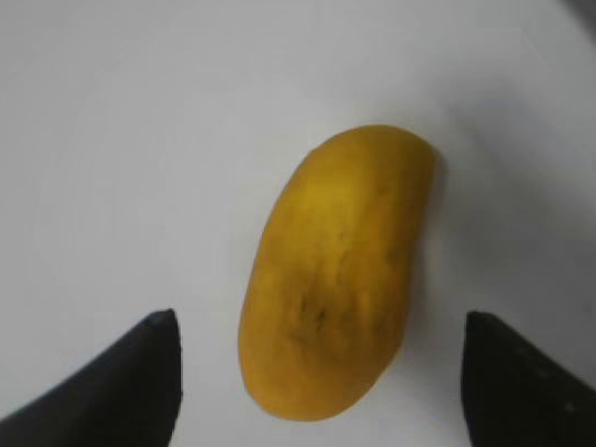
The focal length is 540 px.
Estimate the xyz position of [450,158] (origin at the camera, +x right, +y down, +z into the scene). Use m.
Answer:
(0.065, -0.028, 0.232)

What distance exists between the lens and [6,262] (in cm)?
28.6

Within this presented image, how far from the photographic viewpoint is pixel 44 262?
281 millimetres

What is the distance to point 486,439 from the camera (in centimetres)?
10.6

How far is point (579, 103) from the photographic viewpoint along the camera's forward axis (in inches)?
8.61

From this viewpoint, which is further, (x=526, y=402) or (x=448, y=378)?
(x=448, y=378)

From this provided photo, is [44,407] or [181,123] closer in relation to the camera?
[44,407]

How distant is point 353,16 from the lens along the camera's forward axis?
0.781 feet

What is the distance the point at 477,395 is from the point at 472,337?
0.011m

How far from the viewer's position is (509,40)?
0.734 ft

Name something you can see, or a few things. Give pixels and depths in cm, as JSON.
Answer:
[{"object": "mango", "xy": [334, 270], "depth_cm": 19.4}]

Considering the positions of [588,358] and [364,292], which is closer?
[364,292]

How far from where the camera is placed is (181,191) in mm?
261

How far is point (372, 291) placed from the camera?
195 mm

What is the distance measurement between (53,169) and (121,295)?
0.072m

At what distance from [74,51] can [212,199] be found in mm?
102

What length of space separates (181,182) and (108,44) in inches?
3.02

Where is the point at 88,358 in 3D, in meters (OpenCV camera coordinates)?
(-0.104, 0.067, 0.278)
